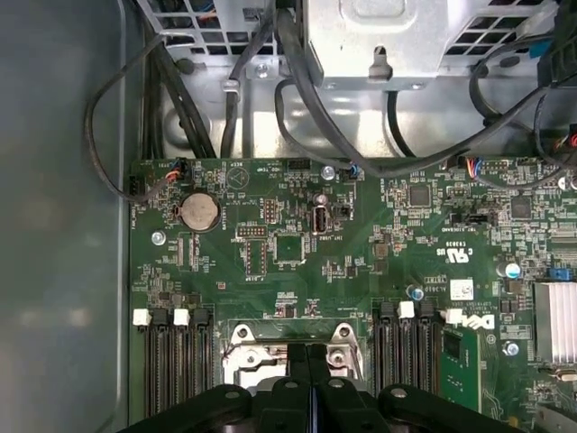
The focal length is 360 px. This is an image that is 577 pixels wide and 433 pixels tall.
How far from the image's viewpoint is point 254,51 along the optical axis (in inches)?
7.72

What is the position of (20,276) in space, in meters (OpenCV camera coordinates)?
(-0.090, 0.019, 0.120)

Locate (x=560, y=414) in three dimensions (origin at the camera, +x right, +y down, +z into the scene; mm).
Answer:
(125, 89, 162)

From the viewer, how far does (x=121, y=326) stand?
0.19 meters

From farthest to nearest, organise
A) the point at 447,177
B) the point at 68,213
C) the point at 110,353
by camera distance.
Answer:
1. the point at 447,177
2. the point at 110,353
3. the point at 68,213

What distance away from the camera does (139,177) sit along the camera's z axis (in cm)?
19.8

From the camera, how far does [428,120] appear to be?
0.22m

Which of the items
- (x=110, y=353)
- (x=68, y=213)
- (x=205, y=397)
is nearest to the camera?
(x=205, y=397)

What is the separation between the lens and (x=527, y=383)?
0.20 meters

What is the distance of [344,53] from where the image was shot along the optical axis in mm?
121

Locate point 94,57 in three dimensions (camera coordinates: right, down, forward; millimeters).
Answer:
(-91, -77, 168)

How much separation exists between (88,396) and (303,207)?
0.14m

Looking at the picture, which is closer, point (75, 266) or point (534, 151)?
point (75, 266)

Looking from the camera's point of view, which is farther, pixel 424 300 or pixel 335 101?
pixel 335 101

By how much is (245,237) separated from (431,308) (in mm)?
103

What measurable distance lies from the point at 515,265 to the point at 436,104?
0.10m

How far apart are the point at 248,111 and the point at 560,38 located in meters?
0.16

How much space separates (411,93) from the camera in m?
0.22

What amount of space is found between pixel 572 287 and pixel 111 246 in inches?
9.62

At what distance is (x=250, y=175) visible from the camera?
0.20 meters

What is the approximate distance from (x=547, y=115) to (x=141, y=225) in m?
0.25

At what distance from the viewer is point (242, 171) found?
0.20m
